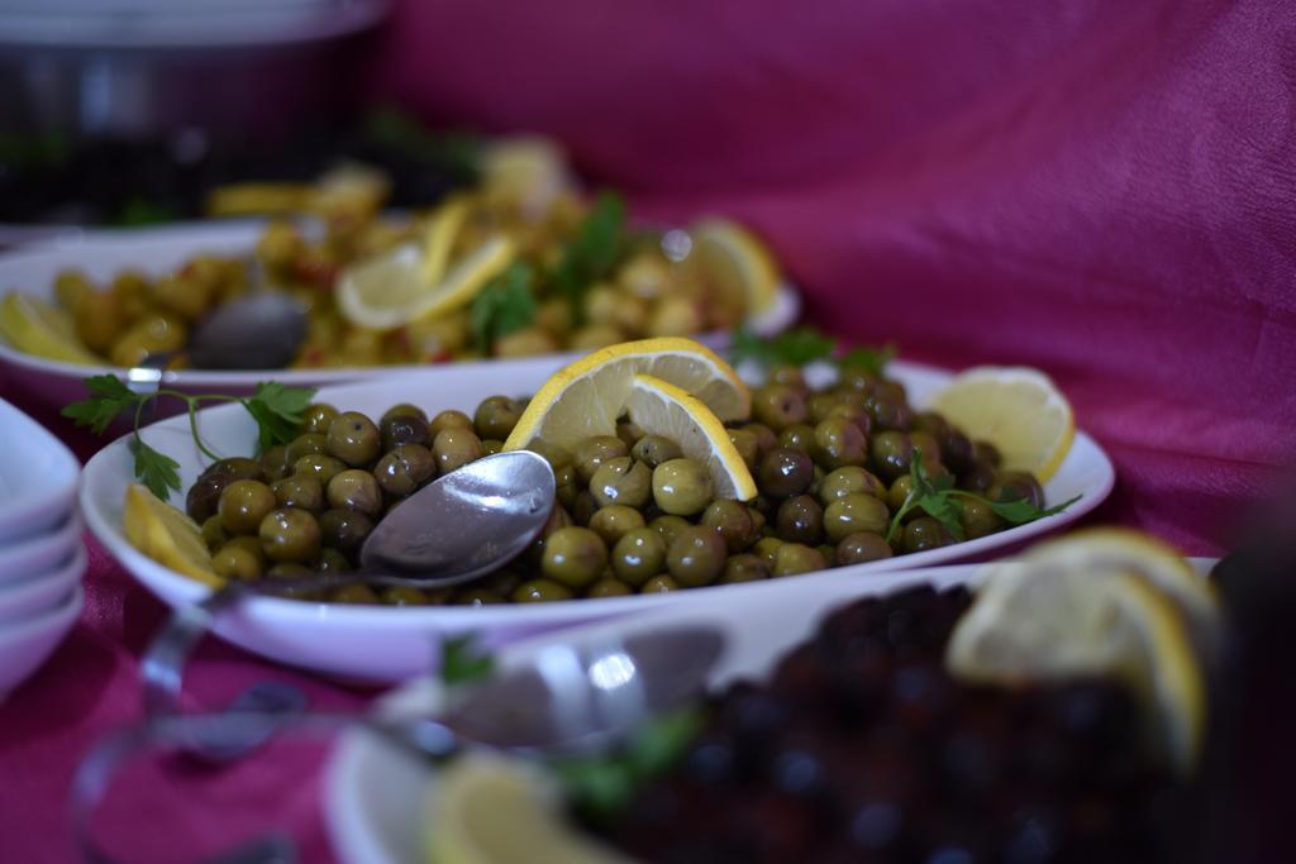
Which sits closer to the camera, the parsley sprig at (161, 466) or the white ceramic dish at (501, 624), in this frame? the white ceramic dish
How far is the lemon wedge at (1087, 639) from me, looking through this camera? 0.477 meters
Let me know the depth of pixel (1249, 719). 0.423 meters
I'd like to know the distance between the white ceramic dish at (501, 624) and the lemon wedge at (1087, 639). 0.159 meters
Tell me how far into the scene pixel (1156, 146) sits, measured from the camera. 0.703 meters
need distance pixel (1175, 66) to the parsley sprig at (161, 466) 0.386 meters
